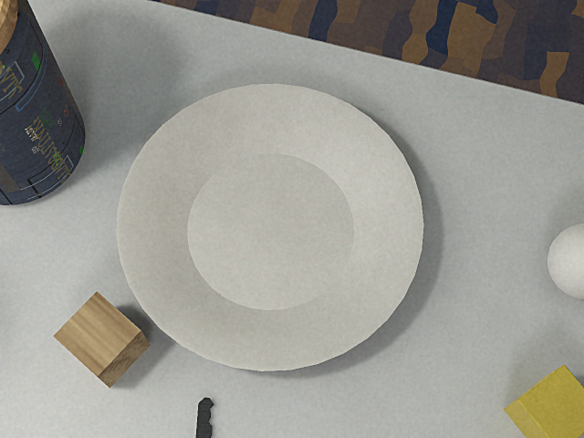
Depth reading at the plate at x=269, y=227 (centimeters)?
46 centimetres

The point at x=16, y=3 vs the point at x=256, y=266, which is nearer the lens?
The point at x=16, y=3

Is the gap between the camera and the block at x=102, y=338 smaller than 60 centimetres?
Yes

